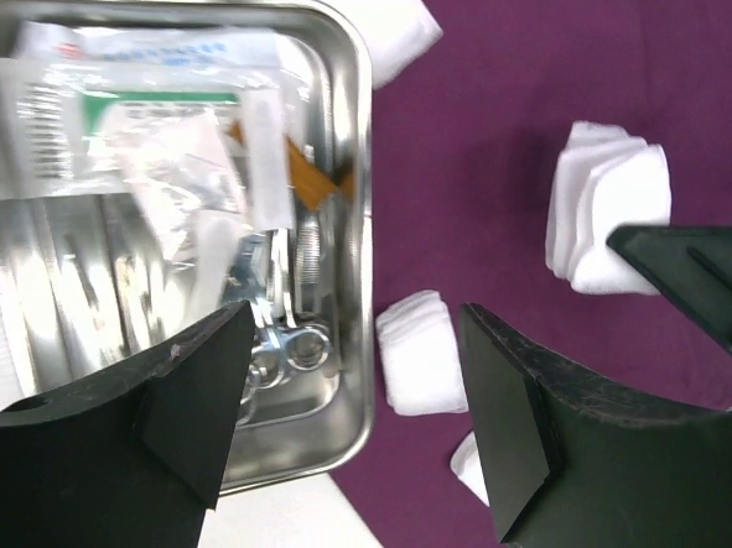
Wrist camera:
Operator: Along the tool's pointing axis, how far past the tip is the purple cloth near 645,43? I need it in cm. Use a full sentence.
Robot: For the fingertips to be even with the purple cloth near 645,43, the arm must advance 21.7 cm.
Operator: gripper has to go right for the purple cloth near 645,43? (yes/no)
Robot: Yes
